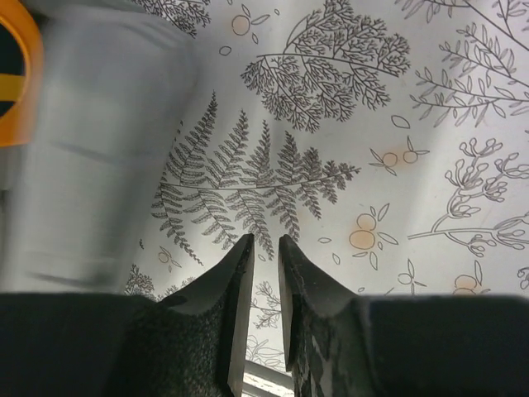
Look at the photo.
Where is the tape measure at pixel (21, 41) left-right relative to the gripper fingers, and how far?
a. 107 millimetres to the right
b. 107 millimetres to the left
b.
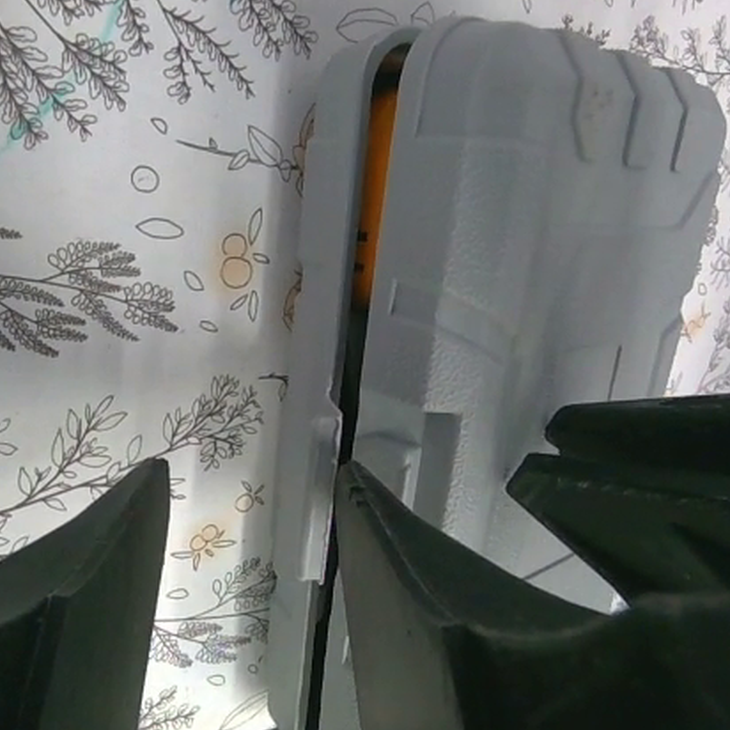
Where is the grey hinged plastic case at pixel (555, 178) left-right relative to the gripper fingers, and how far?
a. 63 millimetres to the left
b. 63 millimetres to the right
b.
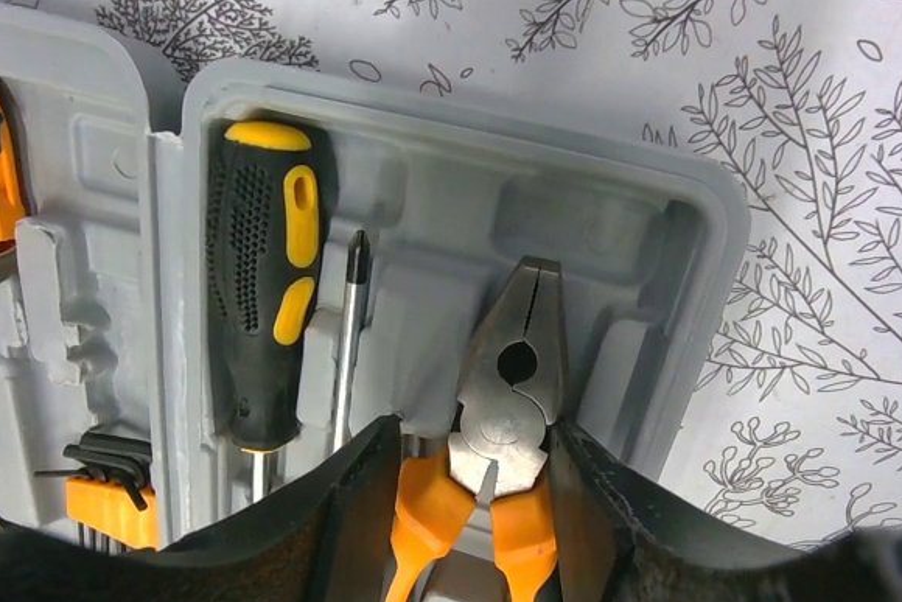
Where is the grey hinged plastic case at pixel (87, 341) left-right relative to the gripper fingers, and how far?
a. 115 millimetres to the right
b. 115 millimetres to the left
b.
